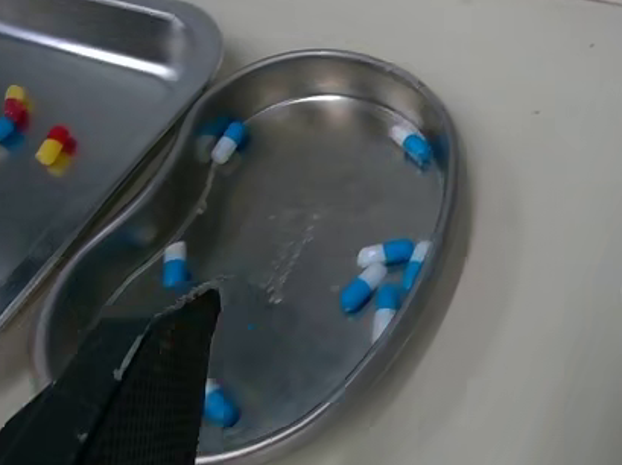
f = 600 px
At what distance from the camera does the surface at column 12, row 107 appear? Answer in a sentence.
The camera sees the surface at column 12, row 107 at a depth of 29.3 centimeters.
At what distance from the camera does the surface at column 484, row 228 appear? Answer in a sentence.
The camera sees the surface at column 484, row 228 at a depth of 21.1 centimeters.
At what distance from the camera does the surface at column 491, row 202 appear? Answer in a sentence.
The camera sees the surface at column 491, row 202 at a depth of 21.7 centimeters.
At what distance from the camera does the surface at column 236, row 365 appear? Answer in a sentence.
The camera sees the surface at column 236, row 365 at a depth of 19.6 centimeters.
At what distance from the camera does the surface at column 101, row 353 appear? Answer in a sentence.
The camera sees the surface at column 101, row 353 at a depth of 7.1 centimeters.
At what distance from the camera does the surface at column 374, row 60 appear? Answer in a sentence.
The camera sees the surface at column 374, row 60 at a depth of 24.8 centimeters.
